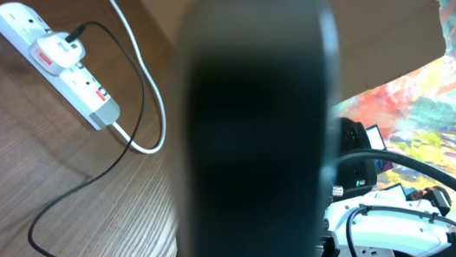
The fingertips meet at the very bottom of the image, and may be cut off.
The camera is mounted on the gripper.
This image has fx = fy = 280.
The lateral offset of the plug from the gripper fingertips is 0.279 m to the left.
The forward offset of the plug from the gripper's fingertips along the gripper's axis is 0.341 m.
